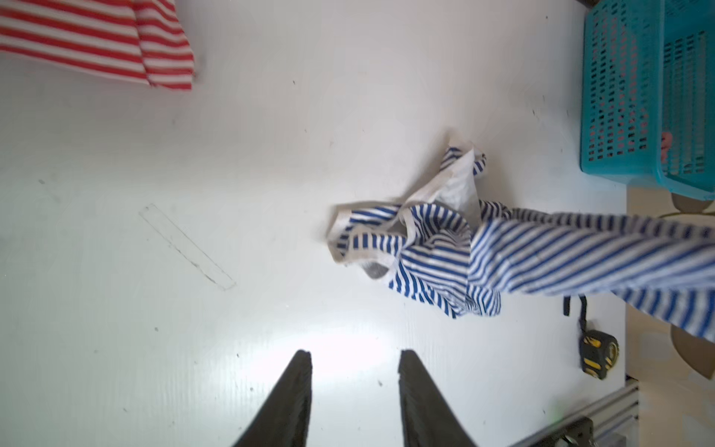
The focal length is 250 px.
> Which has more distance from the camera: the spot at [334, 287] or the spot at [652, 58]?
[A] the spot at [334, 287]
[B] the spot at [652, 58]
B
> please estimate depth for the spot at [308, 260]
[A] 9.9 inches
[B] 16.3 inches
A
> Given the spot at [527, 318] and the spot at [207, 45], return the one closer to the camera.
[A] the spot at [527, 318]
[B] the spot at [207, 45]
B
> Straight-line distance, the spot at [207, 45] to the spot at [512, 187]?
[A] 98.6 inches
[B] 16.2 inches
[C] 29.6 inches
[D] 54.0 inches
B
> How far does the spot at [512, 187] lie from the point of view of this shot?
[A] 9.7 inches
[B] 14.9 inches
B
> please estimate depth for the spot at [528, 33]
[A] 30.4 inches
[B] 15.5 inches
B
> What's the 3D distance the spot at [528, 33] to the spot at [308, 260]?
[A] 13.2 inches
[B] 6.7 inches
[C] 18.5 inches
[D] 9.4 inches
C
